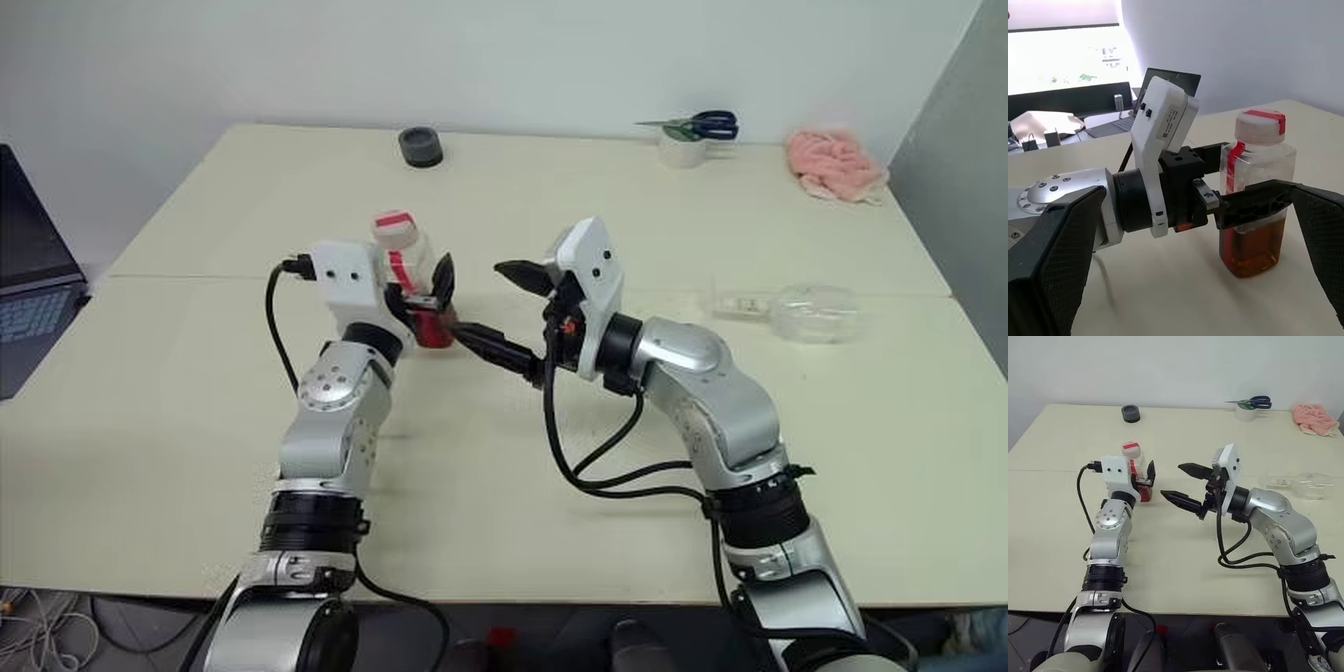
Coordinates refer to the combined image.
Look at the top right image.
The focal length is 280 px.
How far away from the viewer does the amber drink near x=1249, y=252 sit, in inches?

10.4in.

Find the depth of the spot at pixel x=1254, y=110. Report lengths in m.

0.243m.

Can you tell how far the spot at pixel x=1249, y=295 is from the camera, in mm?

254mm.

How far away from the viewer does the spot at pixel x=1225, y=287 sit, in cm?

26.4cm.

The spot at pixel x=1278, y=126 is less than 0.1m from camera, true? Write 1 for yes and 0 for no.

0

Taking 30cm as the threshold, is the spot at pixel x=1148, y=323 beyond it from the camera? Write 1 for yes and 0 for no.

0

